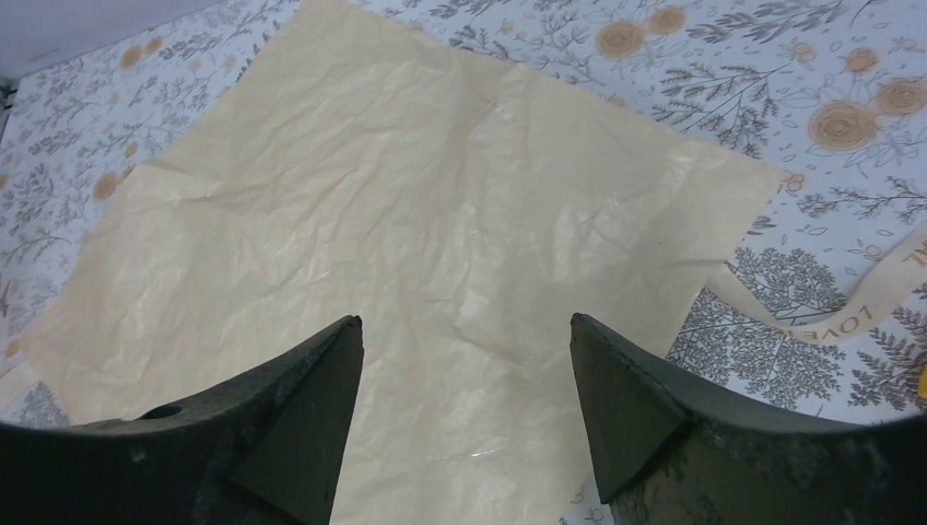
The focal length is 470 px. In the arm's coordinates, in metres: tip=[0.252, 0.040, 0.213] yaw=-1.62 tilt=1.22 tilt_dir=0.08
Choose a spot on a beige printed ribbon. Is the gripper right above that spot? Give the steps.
Beige printed ribbon: pixel (896, 276)
Where the gripper would land: (563, 380)
Error right in the image ≈ 0.210 m
Error up in the image ≈ 0.057 m
Image right, in the arm's axes = (cos(yaw), sin(yaw)) = (cos(-1.62), sin(-1.62)) = (-0.049, -0.999)
Image up, in the arm's axes = (-sin(yaw), cos(yaw)) = (0.999, -0.049)
Move = error right · image right + error up · image up = 0.210 · (-0.049, -0.999) + 0.057 · (0.999, -0.049) = (0.047, -0.213) m
Target = tip + move = (0.252, 0.040) + (0.047, -0.213) = (0.299, -0.173) m
Length of the move = √(0.047² + (-0.213)²) = 0.218 m
Lined up (within 0.02 m)? 0.218 ≥ 0.02, so no
